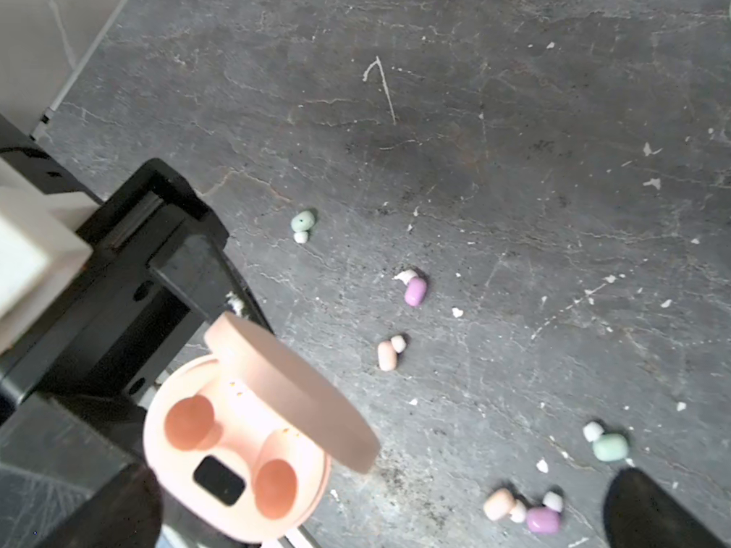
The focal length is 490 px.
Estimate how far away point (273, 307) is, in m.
0.43
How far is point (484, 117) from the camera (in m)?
0.41
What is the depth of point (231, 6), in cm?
53.6
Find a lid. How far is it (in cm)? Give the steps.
Location: (263, 363)
Endpoints: (212, 324), (376, 455)
Size in the image = √((376 − 212)² + (455 − 324)²) = 210 px
True size ≈ 5.6 cm
Depth = focal length × true size ÷ size in the image = 490 × 5.6 ÷ 210 = 13.1 cm
